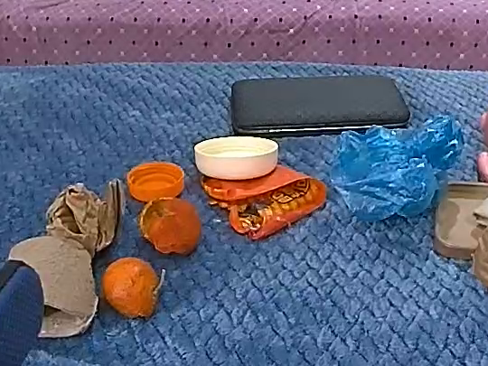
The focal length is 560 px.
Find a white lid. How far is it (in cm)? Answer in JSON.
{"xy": [237, 157], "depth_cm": 38.6}
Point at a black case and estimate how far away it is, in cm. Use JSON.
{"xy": [316, 103], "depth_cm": 48.8}
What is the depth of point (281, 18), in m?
1.102
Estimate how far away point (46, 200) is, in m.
0.366
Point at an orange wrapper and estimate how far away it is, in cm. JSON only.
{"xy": [272, 205], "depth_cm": 35.9}
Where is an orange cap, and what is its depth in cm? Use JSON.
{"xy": [154, 180], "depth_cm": 39.1}
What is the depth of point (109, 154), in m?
0.434
